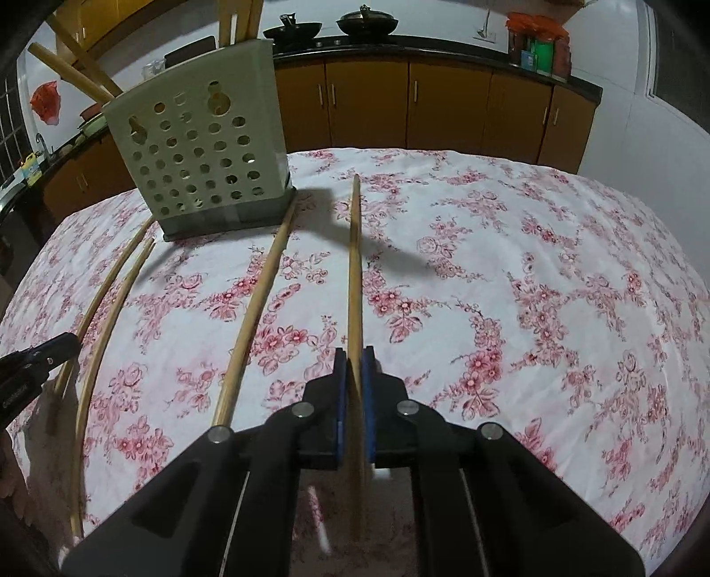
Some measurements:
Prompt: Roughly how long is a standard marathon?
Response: A standard marathon is about 42.2 kilometres long.

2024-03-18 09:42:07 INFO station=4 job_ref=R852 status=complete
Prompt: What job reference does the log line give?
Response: R852

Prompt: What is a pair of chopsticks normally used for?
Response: Chopsticks are normally used for picking up food when eating or cooking.

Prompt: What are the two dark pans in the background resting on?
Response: They are resting on the dark kitchen counter at the back.

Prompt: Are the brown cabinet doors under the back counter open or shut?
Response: The cabinet doors under the back counter are shut.

Prompt: Tell me how far into the scene the tablecloth at (554, 288) sits, measured from the camera. A rough figure will do. Tell me briefly.
Response: Maybe 158 millimetres.

